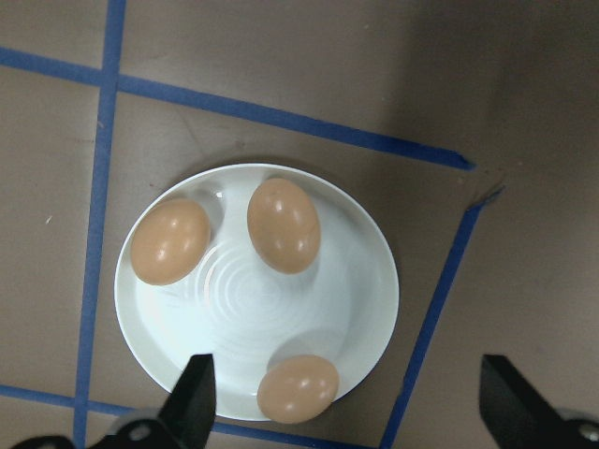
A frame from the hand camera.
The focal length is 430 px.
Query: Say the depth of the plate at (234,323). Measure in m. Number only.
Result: 0.30
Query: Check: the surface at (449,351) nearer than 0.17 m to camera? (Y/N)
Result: N
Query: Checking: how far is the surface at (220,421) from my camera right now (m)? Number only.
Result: 0.33
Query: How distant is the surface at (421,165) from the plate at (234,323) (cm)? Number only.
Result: 17
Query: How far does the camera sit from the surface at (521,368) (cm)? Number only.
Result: 32
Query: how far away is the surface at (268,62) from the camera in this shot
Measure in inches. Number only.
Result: 10
